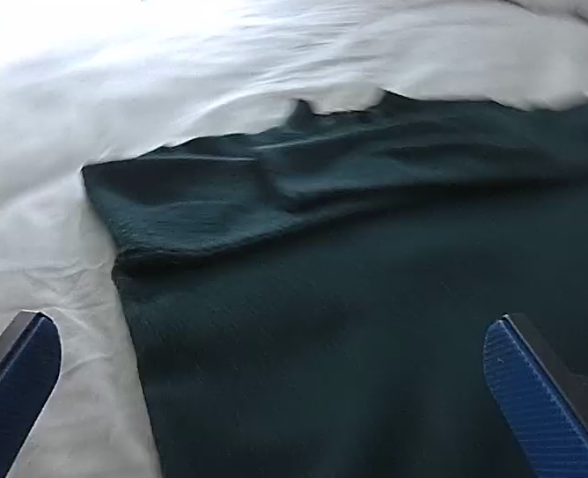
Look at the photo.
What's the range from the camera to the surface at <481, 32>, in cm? 101.4
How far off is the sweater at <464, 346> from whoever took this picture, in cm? 29.1
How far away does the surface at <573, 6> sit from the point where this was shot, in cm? 112.4
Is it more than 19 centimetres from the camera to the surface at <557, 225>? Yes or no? Yes
